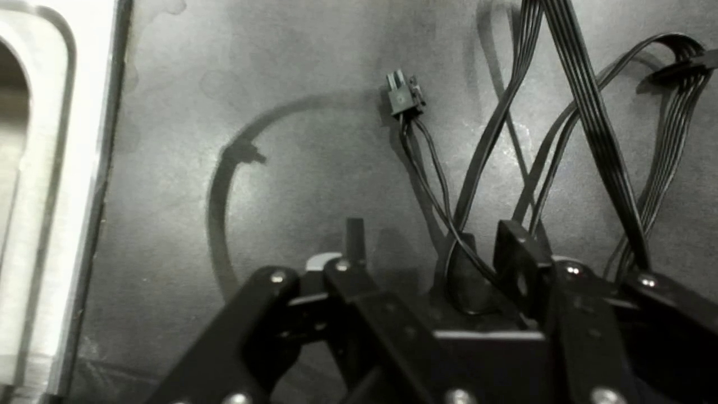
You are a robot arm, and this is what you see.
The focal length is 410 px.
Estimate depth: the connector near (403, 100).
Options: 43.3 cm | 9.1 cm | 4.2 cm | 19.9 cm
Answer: 19.9 cm
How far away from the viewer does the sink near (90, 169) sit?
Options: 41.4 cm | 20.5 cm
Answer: 20.5 cm
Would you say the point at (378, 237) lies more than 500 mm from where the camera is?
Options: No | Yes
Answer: No
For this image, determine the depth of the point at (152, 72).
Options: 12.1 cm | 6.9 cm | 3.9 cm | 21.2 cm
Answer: 21.2 cm
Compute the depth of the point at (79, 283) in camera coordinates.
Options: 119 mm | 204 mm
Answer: 204 mm
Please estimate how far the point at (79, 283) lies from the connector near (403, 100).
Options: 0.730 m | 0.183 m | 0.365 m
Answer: 0.183 m
